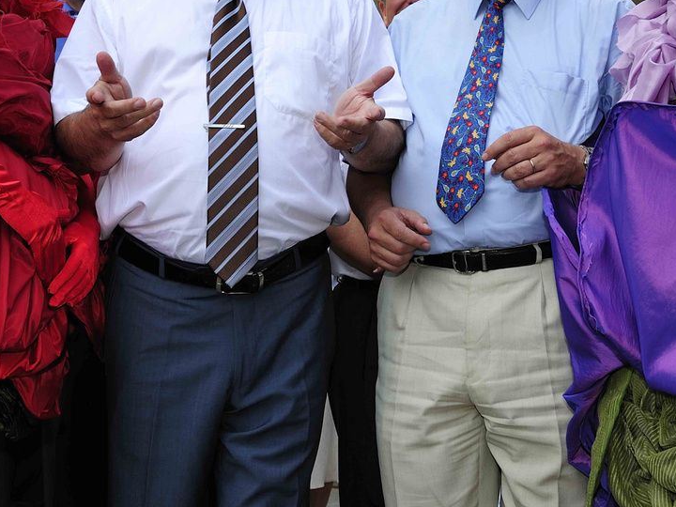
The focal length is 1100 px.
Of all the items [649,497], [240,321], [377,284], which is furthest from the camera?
[377,284]

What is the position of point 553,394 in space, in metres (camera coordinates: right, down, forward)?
(0.51, 0.33, 2.63)

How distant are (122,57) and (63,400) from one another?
35.7 inches

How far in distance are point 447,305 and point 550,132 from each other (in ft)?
1.64

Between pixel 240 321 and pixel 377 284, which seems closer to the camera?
pixel 240 321

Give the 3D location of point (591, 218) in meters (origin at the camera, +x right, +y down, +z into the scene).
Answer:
(0.55, -0.08, 2.39)

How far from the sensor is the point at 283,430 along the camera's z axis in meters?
2.73

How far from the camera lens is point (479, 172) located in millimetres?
2673

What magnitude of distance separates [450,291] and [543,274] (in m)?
0.23

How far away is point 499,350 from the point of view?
8.70 feet

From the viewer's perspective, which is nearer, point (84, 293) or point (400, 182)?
point (84, 293)

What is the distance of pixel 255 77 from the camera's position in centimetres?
269

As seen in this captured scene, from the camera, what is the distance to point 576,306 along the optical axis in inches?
95.9

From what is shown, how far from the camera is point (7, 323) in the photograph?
227 cm

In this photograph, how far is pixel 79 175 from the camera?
2700mm

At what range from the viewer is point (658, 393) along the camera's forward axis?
2254mm

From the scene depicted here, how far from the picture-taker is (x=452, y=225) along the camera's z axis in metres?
2.72

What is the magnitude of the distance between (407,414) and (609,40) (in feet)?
3.55

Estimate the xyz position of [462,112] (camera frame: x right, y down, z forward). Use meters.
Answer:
(0.31, -0.36, 2.76)

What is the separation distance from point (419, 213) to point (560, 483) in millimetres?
725

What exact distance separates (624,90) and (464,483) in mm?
1031

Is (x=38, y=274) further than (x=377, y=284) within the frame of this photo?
No

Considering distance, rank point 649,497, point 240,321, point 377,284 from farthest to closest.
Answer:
1. point 377,284
2. point 240,321
3. point 649,497
